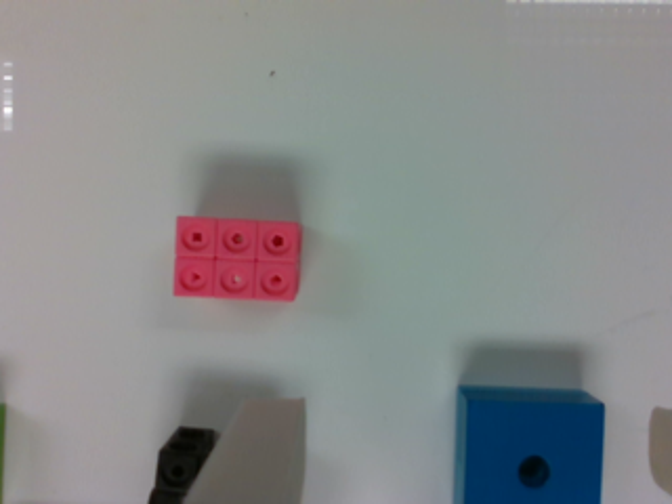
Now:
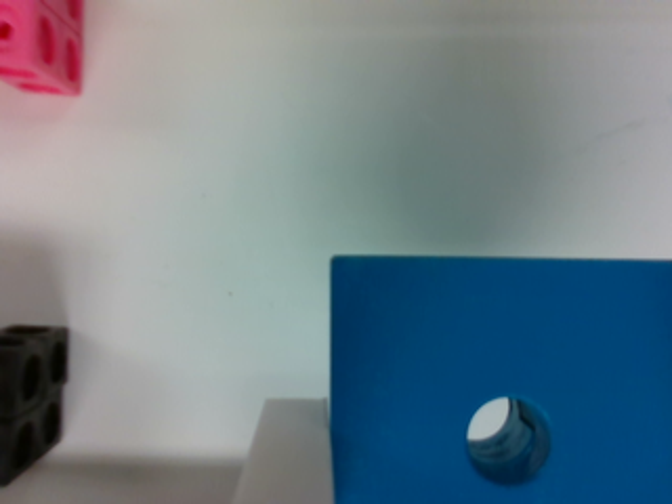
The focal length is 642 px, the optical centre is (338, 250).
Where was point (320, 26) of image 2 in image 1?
[441, 256]
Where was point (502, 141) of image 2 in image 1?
[554, 327]
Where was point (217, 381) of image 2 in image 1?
[374, 471]
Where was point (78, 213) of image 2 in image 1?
[293, 367]
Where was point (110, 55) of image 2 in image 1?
[314, 273]
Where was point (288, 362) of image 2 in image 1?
[418, 460]
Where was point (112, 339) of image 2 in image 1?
[311, 443]
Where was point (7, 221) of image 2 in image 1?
[251, 371]
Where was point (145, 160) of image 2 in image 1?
[334, 335]
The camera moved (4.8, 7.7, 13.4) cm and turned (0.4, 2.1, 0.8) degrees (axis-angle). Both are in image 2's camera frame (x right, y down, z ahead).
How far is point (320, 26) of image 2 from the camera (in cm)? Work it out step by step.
In image 1: (441, 256)
Lens distortion: small
Without the rotation = (441, 256) rotated by (-0.4, -2.1, -0.8) degrees = (417, 259)
Shift in y = 259 − 26 = 233 px
Pixels from centre = 259 − 250 = 9 px
Depth = (focal length × move down − pixels from centre × move ahead) ÷ shift = (642 × 7.7 − 9 × 13.4) ÷ 233 = (4943.4 − 120.6) ÷ 233 = 4822.8 ÷ 233 = 20.7 cm
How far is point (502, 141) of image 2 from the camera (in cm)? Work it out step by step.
In image 1: (554, 327)
Lens distortion: small
Without the rotation = (554, 327) rotated by (-0.4, -2.1, -0.8) degrees = (529, 328)
Shift in y = 328 − 141 = 187 px
Pixels from centre = 328 − 250 = 78 px
Depth = (focal length × move down − pixels from centre × move ahead) ÷ shift = (642 × 7.7 − 78 × 13.4) ÷ 187 = (4943.4 − 1045.2) ÷ 187 = 3898.2 ÷ 187 = 20.8 cm
